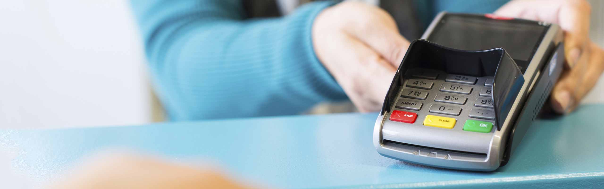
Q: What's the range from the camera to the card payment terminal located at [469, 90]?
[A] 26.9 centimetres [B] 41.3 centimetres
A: B
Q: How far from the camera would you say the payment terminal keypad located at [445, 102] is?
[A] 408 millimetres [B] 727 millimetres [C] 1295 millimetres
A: A
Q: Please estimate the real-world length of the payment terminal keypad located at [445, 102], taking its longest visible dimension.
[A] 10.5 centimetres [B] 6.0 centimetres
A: B
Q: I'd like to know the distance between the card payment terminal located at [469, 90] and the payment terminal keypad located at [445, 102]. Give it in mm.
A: 19 millimetres
